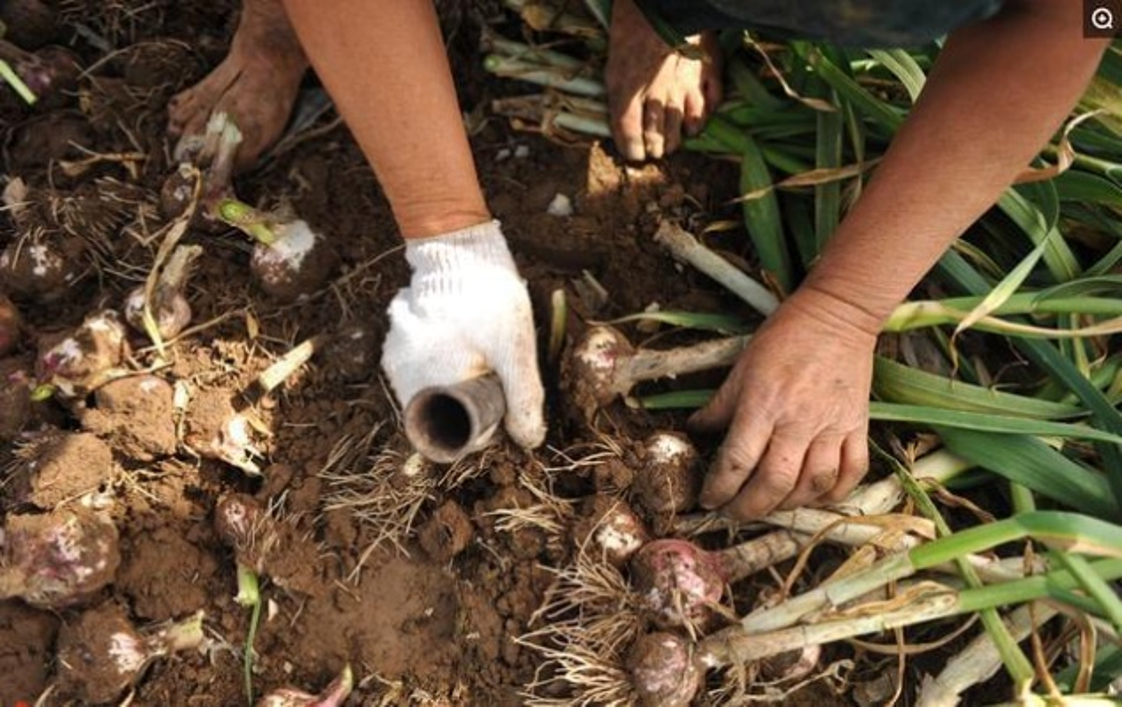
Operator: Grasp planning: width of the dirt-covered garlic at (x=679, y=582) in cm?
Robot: It's about 5 centimeters across.
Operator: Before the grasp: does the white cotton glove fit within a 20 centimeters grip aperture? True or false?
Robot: True
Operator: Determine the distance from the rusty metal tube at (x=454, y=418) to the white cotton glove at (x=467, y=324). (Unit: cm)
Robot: Somewhere around 7 centimeters.
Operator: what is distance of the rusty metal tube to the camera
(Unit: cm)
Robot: Depth: 80 centimeters.
